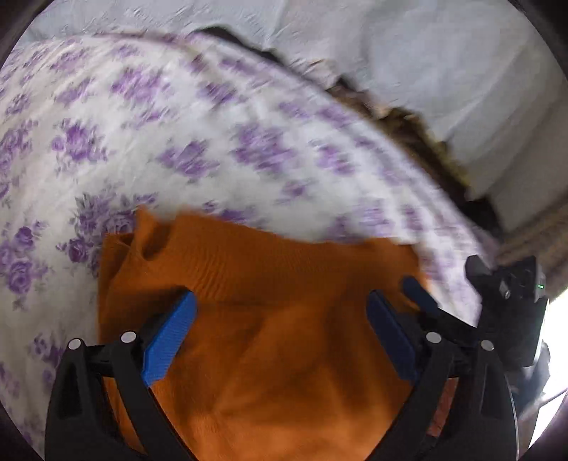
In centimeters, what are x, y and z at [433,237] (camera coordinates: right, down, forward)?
(25.1, 0.7, 29.7)

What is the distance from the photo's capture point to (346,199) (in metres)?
0.236

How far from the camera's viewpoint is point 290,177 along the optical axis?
0.209 m

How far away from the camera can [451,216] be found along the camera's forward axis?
0.340 metres

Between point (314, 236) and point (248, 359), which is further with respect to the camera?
point (314, 236)

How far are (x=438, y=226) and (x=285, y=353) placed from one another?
358mm

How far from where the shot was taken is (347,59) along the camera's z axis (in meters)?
0.302

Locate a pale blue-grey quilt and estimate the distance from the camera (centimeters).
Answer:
[408,70], 28.5 centimeters

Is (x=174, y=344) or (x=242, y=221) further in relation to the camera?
(x=242, y=221)

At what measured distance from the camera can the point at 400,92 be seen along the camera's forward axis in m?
0.331

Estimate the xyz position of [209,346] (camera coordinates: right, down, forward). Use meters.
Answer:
(-0.040, 0.063, 0.104)

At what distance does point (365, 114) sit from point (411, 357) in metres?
0.493

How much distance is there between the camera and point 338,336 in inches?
5.43

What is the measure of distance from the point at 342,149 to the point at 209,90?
0.176 meters

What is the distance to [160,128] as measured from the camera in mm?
155

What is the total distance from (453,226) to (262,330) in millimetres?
420

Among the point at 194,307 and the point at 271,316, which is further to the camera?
the point at 271,316

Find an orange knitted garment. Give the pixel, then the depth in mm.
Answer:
(284, 319), 129 mm

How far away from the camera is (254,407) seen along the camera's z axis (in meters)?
0.093
